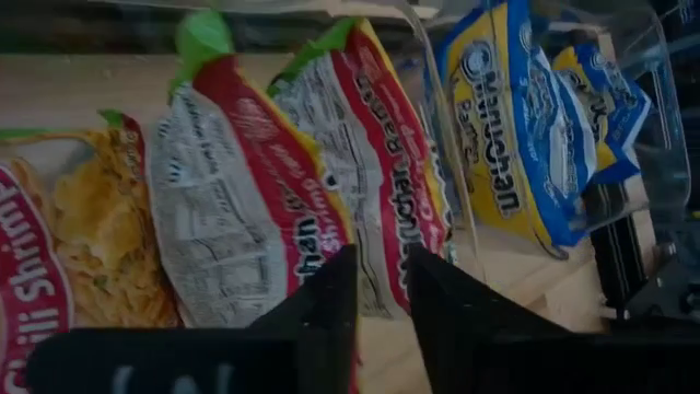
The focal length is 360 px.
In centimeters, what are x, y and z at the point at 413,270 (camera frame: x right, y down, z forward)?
(1.6, 1.8, 9.0)

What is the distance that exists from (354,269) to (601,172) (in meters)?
0.283

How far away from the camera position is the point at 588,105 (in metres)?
0.276

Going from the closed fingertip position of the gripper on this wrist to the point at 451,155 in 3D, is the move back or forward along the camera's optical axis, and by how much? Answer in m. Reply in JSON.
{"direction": "forward", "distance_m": 0.092}

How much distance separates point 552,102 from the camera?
7.84 inches

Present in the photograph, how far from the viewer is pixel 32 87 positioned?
0.148 metres

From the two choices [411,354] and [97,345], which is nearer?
[97,345]

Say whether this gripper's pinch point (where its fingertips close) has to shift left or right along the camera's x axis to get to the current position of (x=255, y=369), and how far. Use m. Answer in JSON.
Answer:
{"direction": "left", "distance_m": 0.020}

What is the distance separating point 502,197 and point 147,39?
0.193 m

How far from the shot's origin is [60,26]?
0.153 metres

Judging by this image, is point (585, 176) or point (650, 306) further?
point (650, 306)

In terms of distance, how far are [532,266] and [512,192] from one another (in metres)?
0.203

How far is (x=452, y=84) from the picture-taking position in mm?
193

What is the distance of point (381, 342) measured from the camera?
0.235 m

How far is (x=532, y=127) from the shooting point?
0.568 ft

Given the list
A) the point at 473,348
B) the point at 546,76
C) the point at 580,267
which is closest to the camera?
the point at 473,348

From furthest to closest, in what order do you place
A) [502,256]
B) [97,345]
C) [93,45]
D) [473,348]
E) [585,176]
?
[502,256]
[585,176]
[93,45]
[473,348]
[97,345]

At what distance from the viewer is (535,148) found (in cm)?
17.1

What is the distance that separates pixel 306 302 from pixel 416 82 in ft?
0.626

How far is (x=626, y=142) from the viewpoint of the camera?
0.888 feet

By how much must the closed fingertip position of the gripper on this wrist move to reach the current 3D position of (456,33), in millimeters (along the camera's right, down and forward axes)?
(46, -109, 79)

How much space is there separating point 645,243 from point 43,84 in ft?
2.077

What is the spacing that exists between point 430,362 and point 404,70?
20.5 cm

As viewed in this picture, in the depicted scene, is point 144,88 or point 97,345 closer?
point 97,345

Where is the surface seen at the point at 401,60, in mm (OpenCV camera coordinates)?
(34, -97, 246)

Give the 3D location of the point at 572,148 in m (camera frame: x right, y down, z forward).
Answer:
(0.152, -0.036, 0.243)

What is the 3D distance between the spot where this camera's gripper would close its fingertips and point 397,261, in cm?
1.3
